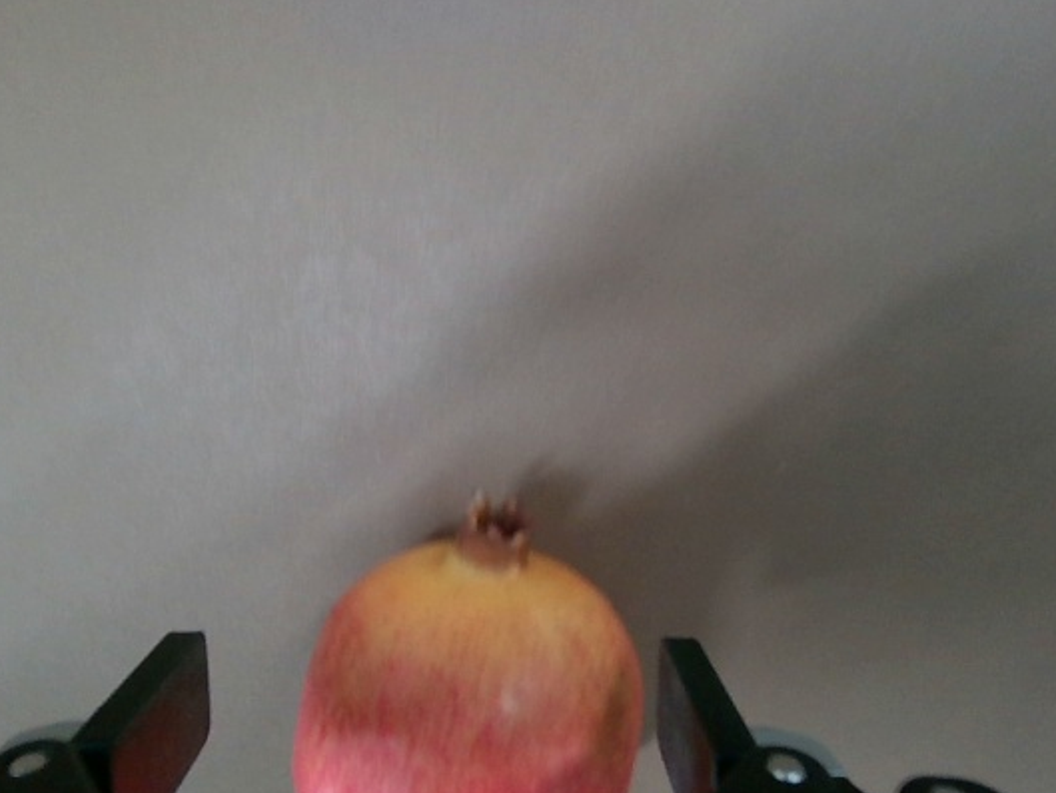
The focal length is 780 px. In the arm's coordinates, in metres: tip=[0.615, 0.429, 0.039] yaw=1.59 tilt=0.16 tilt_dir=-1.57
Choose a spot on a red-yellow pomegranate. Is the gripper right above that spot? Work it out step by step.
Red-yellow pomegranate: at (470, 716)
Going straight down, the gripper lands at: (439, 656)
Error right in the image ≈ 0.011 m
Error up in the image ≈ 0.002 m
Image right, in the arm's axes = (cos(yaw), sin(yaw)) = (cos(1.59), sin(1.59)) = (-0.019, 1.000)
Image up, in the arm's axes = (-sin(yaw), cos(yaw)) = (-1.000, -0.019)
Move = error right · image right + error up · image up = 0.011 · (-0.019, 1.000) + 0.002 · (-1.000, -0.019) = (-0.002, 0.011) m
Target = tip + move = (0.615, 0.429) + (-0.002, 0.011) = (0.613, 0.440) m
Length of the move = √((-0.002)² + 0.011²) = 0.011 m
Lined up (within 0.02 m)? 0.011 < 0.02, so yes
